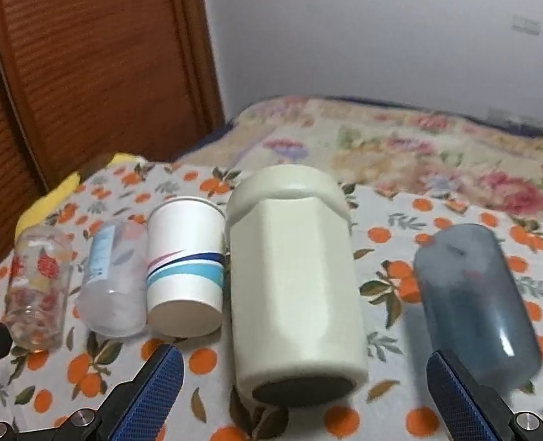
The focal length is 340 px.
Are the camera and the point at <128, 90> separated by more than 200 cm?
no
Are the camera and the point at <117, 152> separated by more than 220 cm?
no
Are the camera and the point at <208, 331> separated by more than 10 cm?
yes
